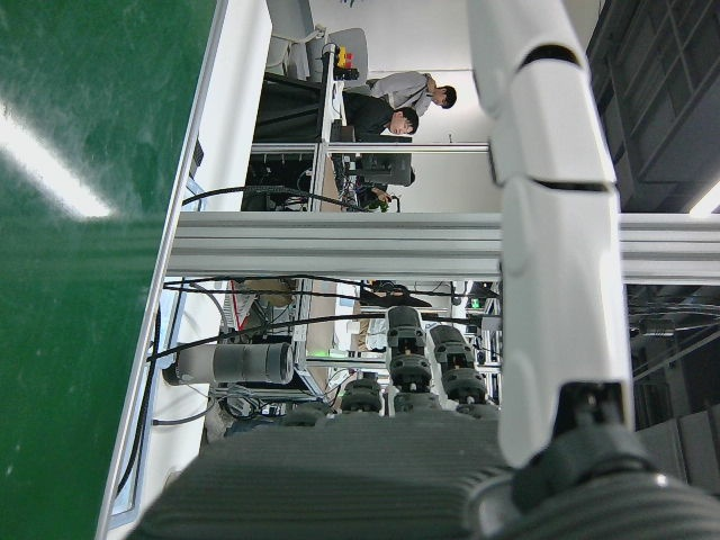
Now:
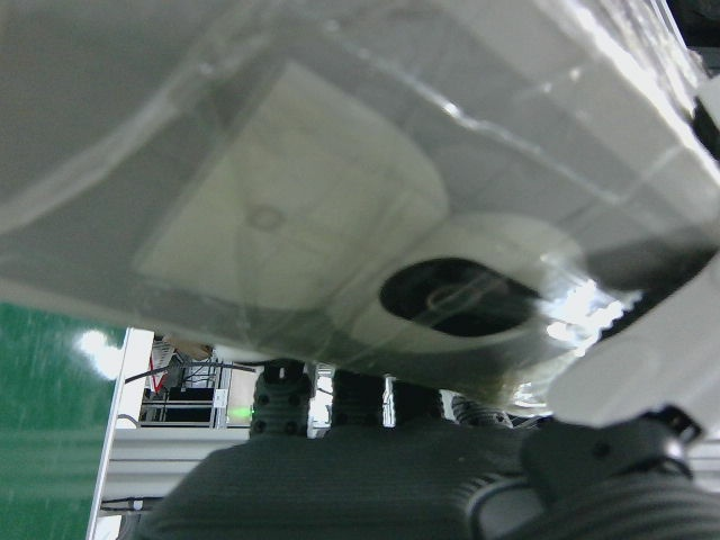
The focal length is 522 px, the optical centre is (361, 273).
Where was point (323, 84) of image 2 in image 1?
out of view
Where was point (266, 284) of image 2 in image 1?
out of view
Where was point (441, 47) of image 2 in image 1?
out of view
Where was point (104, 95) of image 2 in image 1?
out of view
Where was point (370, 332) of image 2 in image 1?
out of view
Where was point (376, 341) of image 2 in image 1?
out of view
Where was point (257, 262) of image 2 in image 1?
out of view
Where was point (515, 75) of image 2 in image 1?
out of view
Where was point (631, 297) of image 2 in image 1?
out of view
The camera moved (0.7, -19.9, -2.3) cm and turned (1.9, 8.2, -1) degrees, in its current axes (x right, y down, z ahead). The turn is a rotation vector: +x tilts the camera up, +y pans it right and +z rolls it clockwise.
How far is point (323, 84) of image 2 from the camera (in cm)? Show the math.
In image 1: out of view, so can't triangulate
Depth by eye ≈ 7.1 cm
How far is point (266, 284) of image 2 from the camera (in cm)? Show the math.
In image 1: out of view, so can't triangulate
Depth by eye ≈ 10.0 cm
